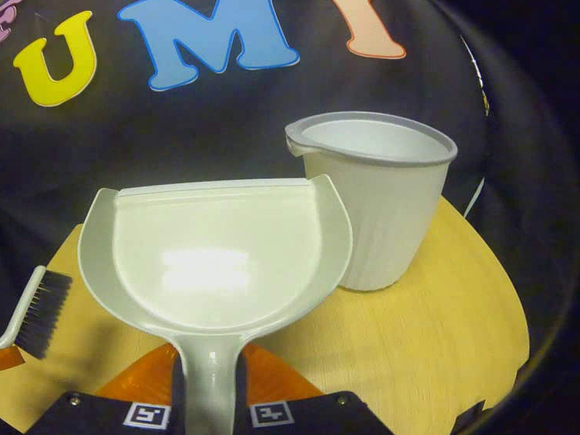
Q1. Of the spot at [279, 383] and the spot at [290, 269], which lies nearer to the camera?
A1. the spot at [279, 383]

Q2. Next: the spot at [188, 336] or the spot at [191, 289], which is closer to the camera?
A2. That would be the spot at [188, 336].

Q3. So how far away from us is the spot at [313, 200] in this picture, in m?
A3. It's about 0.186 m away.

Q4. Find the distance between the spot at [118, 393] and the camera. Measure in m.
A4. 0.058 m.

